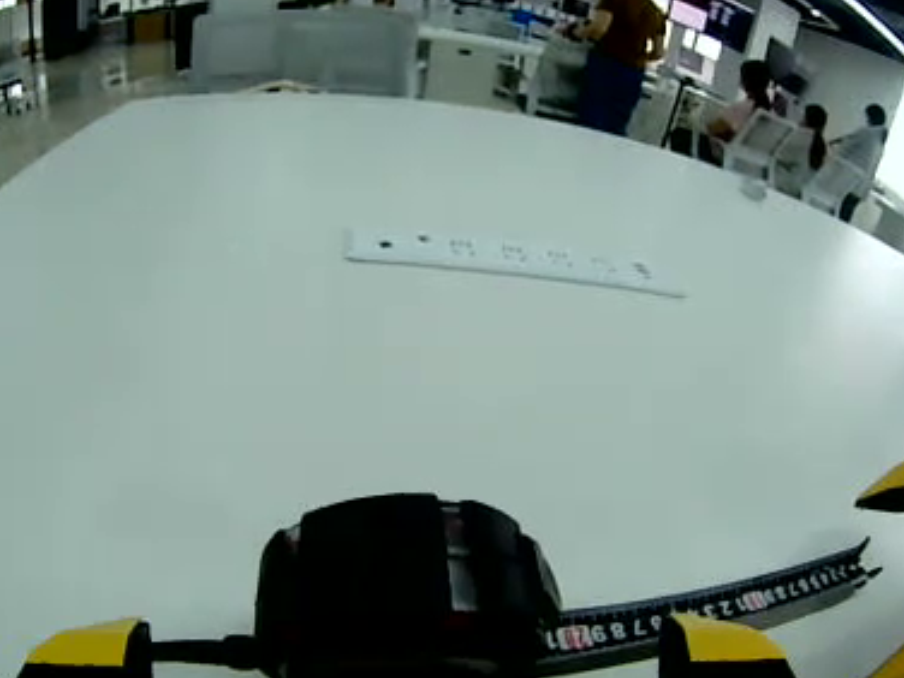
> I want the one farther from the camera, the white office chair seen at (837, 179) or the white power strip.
white office chair
